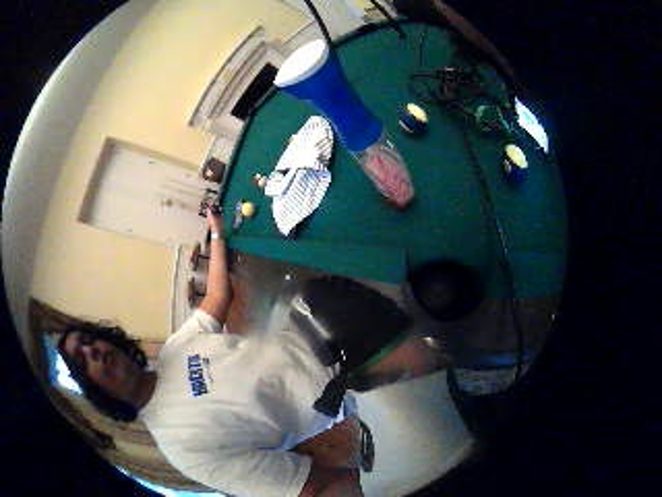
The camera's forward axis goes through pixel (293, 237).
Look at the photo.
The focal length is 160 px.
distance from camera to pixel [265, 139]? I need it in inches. The camera is 30.0 in from pixel [265, 139].
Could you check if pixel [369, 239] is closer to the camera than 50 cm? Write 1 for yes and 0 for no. 1
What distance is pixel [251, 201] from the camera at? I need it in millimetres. Close to 685 mm.
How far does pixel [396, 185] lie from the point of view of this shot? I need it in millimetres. Somewhere near 192 mm.
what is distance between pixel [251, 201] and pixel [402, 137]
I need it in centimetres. I get 59.6 cm.
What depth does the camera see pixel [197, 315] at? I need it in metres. About 0.479 m.
